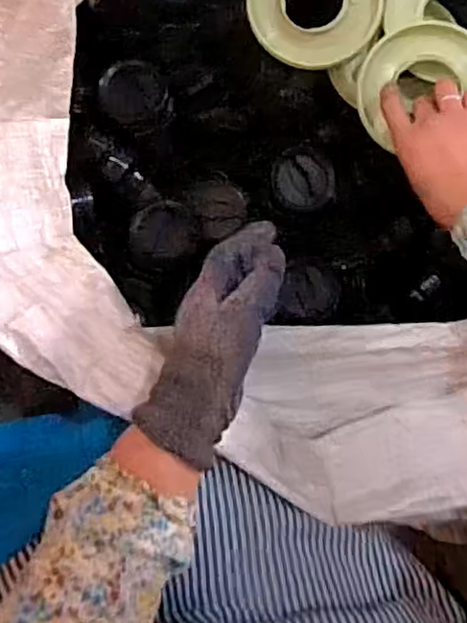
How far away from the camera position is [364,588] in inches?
19.81

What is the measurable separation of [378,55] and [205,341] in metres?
0.35

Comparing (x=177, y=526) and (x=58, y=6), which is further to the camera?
(x=58, y=6)

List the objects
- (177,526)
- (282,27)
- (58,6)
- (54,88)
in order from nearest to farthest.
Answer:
1. (177,526)
2. (58,6)
3. (54,88)
4. (282,27)

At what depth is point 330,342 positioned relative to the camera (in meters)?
0.56

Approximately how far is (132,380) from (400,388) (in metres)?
0.21

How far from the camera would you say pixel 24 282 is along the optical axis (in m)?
0.54

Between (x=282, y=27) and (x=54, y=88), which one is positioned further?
(x=282, y=27)

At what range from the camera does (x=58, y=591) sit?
1.273ft

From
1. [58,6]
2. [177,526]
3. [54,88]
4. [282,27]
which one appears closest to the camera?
[177,526]

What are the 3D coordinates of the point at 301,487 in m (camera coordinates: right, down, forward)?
(0.051, 0.123, 0.519)

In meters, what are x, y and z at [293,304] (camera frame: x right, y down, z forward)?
(0.059, -0.012, 0.644)

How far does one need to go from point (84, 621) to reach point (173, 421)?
0.10m

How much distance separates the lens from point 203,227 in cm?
67.1

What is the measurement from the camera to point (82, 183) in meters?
0.63

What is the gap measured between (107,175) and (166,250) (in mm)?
96

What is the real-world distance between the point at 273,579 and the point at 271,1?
0.49 metres

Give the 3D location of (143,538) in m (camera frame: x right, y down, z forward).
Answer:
(-0.049, 0.119, 0.397)

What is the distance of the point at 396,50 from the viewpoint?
58.9cm

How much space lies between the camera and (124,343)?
523mm

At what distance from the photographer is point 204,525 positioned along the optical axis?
50.0 cm

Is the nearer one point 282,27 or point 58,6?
point 58,6

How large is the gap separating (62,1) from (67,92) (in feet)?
0.32
